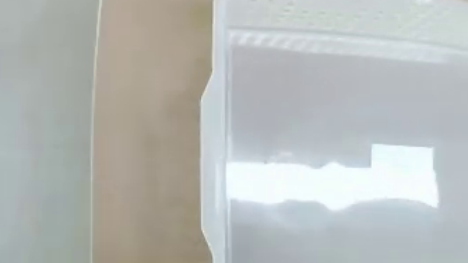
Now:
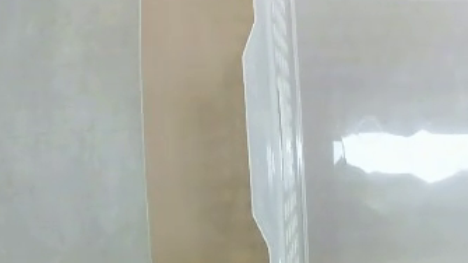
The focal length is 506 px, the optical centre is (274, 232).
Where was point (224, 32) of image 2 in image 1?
[170, 72]
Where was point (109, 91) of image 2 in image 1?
[13, 109]
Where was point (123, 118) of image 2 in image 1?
[25, 136]
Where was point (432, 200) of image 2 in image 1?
[335, 223]
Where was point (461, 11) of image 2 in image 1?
[369, 68]
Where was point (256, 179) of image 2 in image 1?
[204, 199]
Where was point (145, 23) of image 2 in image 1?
[102, 56]
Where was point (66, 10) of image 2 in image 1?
out of view
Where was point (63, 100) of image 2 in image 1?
out of view
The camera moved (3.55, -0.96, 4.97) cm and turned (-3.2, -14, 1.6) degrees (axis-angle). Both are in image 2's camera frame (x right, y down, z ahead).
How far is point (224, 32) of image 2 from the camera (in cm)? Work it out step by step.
In image 1: (170, 72)
Lens distortion: too large to triangulate
Depth: about 27.7 cm
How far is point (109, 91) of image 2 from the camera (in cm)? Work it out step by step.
In image 1: (13, 109)
Lens distortion: too large to triangulate
Depth: about 111.9 cm
